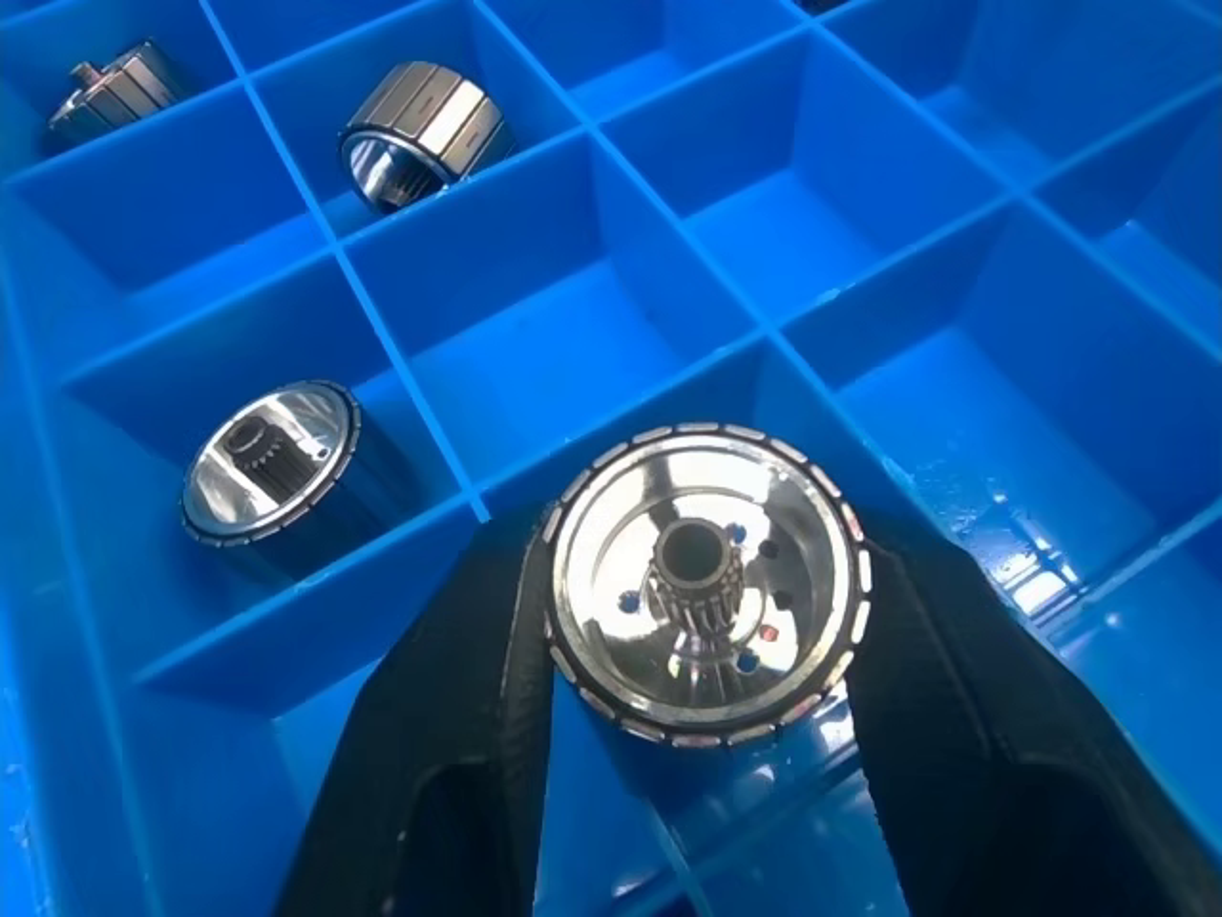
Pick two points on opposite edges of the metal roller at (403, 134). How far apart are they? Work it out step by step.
Actual span: about 3.5 cm
Edge pixels: (343, 165), (485, 94)
Span in the image = sqrt((485 - 343)^2 + (165 - 94)^2) = 159 px
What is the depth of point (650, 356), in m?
0.155
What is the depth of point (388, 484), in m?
0.132
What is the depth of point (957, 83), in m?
0.181
